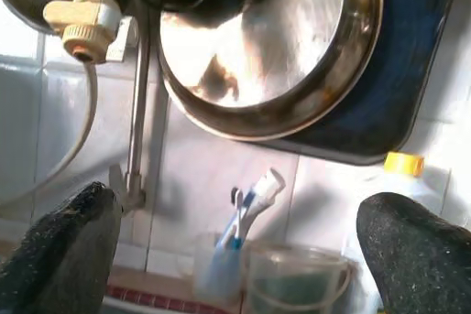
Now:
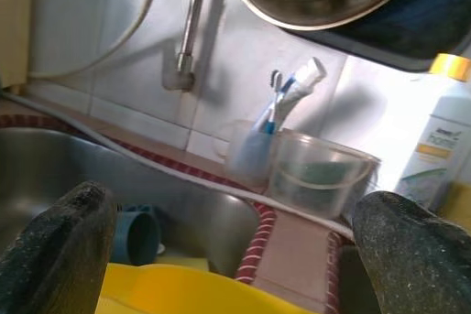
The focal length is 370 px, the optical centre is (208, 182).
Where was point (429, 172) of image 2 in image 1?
hidden
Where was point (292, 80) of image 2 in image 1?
[253, 193]
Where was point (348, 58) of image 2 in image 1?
[300, 158]
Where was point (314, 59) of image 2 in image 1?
[271, 170]
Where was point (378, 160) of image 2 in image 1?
[355, 263]
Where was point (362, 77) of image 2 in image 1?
[317, 175]
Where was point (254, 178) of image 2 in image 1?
[227, 297]
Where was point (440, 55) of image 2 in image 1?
[390, 154]
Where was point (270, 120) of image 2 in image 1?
[236, 236]
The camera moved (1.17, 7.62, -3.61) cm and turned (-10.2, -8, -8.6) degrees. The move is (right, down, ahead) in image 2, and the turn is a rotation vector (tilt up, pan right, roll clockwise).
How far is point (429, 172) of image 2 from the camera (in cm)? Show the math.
Match in image 1: hidden, so can't triangulate
Depth ≈ 43.0 cm
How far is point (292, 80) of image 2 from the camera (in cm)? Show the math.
Match in image 1: (253, 193)
Lens distortion: small
With the camera's turn undone = (253, 193) rotated by (10.2, 8, 8.6) degrees = (310, 137)
Shift in y = 137 - 80 = 57 px
Pixels from centre = 137 - 182 = -45 px
Depth = (focal length × move down - pixels from centre × move ahead) / shift = (370 × 7.62 - (-45) × (-3.61)) / 57 = (2819.4 - 162.45) / 57 = 2656.95 / 57 = 46.6 cm
